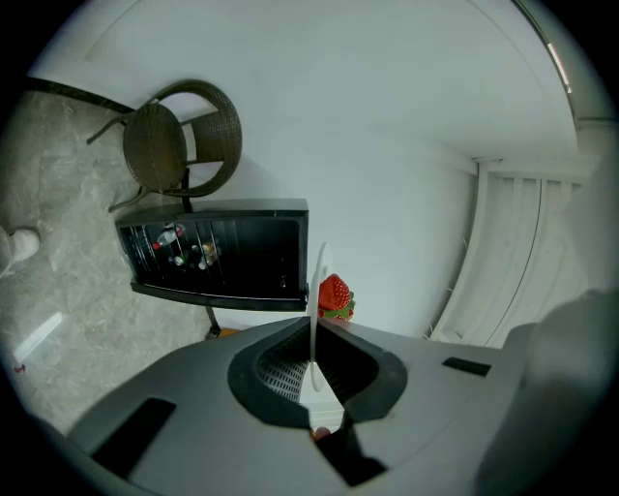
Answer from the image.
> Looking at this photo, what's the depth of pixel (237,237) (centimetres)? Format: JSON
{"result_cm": 76.7}
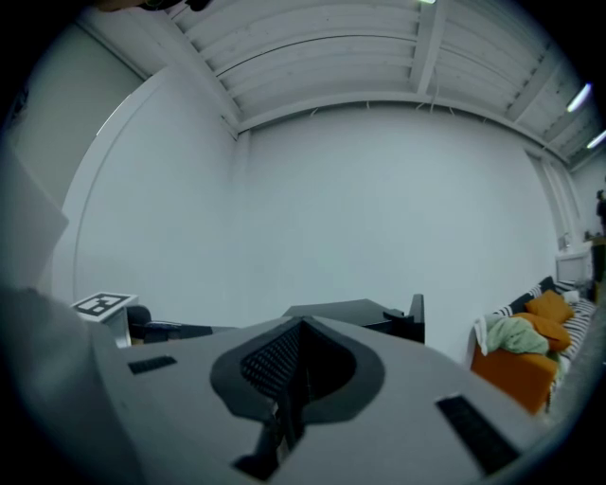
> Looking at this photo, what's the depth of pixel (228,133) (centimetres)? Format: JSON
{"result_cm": 113.2}
